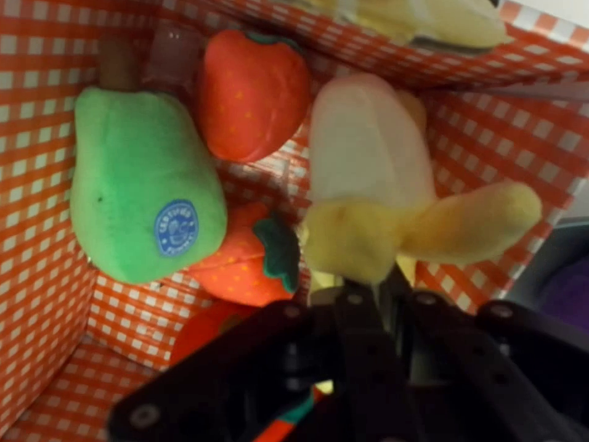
What's the distance to the green pear plush at pixel <145, 179> from the camera position (inches)?
=> Its depth is about 6.3 inches.
Q: distance between the green pear plush at pixel <145, 179> and pixel <405, 262> (inches)?
=> Looks like 3.8 inches.
For this image, determine the depth of the peeled banana plush at pixel <363, 148>. Answer in inches.
=> Looks like 6.1 inches.
Checking: how far is the red-and-white checked box at pixel <21, 122> from my camera right now (inches)?
=> Depth: 5.7 inches.
